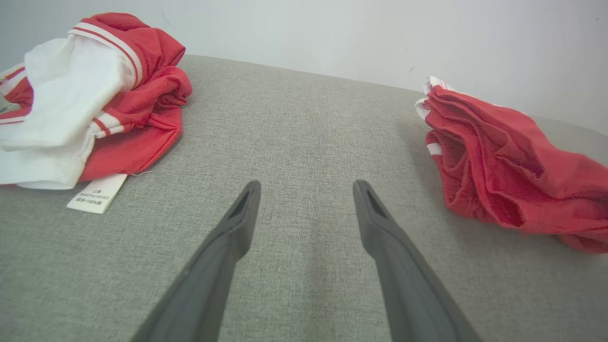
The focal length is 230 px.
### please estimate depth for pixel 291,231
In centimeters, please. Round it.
The camera is 16cm from pixel 291,231.

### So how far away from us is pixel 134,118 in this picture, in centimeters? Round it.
The depth is 18cm.

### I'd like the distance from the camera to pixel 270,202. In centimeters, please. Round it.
That's 17cm.

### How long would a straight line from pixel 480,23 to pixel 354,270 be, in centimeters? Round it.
Estimated: 67cm.

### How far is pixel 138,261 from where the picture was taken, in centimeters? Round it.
The camera is 13cm from pixel 138,261.

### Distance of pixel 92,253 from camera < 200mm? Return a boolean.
True

